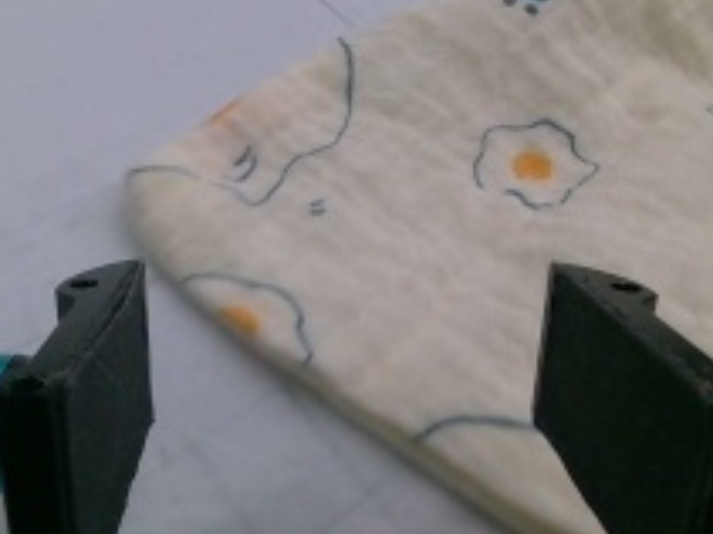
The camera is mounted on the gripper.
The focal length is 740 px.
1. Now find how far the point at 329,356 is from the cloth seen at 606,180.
3.5 inches
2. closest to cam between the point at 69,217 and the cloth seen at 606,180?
the point at 69,217
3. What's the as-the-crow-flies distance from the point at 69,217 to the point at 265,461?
2.5 inches
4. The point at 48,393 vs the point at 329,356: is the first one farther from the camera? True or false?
false
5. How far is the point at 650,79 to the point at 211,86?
4.8 inches
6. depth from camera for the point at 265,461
4.9 inches
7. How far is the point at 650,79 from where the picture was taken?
8.5 inches
